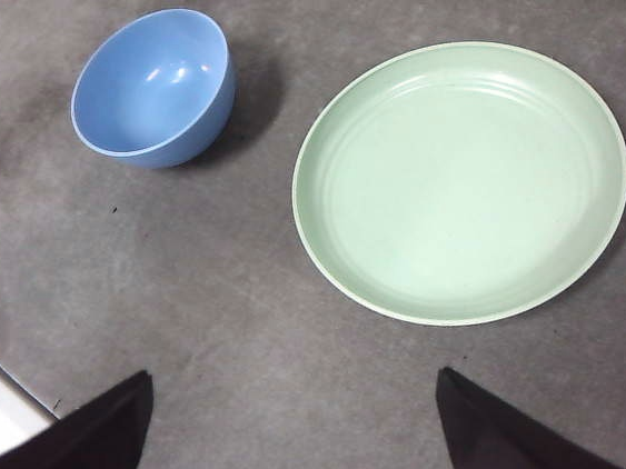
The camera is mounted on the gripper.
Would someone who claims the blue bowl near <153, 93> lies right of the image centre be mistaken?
Yes.
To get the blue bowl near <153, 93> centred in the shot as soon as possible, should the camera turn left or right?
Left.
